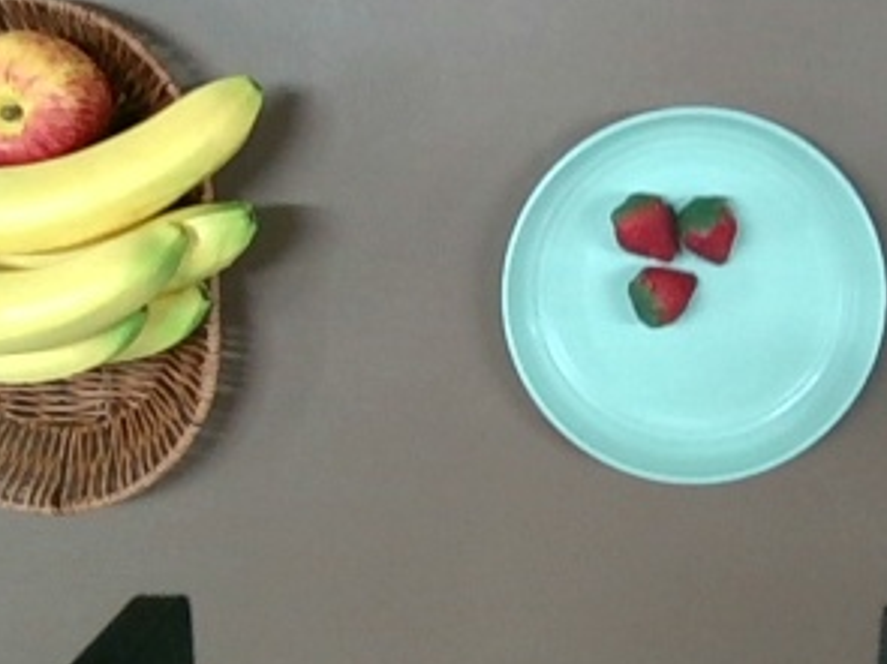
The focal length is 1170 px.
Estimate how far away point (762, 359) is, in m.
0.628
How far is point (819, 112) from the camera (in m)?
0.614
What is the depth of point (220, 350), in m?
0.647
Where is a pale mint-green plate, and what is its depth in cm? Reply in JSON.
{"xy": [717, 398], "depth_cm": 63.2}
